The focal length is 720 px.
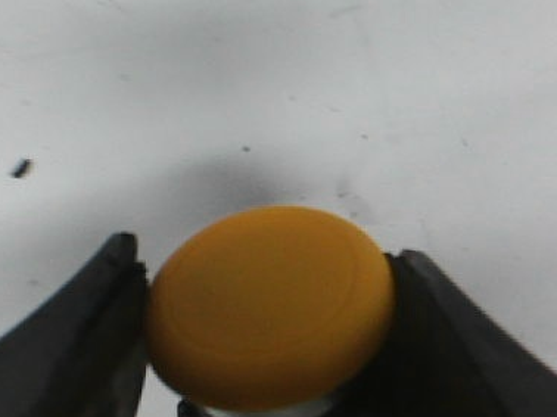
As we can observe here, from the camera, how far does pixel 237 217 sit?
126mm

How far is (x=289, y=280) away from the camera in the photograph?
0.113 m

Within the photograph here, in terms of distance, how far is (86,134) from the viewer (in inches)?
7.59

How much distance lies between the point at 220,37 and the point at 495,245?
0.325ft

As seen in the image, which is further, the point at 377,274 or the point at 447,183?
the point at 447,183

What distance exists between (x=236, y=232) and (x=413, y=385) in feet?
0.123

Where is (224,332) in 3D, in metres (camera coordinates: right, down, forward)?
(-0.008, 0.018, 0.107)

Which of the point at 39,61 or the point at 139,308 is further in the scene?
the point at 39,61

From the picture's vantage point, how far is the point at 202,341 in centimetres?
10.7

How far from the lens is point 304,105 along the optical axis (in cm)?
19.9

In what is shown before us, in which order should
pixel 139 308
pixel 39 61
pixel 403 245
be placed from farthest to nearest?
1. pixel 403 245
2. pixel 39 61
3. pixel 139 308

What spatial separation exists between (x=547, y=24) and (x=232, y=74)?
0.092 metres

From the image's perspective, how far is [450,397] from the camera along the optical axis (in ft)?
0.310

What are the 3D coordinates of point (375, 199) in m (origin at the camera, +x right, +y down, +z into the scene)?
(0.027, -0.003, 0.206)

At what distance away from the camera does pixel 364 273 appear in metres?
0.114

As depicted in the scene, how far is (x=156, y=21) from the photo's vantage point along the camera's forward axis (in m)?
0.190

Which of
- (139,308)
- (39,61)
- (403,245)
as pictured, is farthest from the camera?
(403,245)

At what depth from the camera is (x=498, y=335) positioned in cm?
9.5

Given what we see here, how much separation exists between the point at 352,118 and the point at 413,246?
0.134 feet

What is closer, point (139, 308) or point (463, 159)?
point (139, 308)

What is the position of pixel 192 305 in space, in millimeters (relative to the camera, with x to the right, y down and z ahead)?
(-13, 15, 111)

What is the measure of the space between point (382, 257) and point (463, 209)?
0.097 m

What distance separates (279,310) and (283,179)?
96 mm
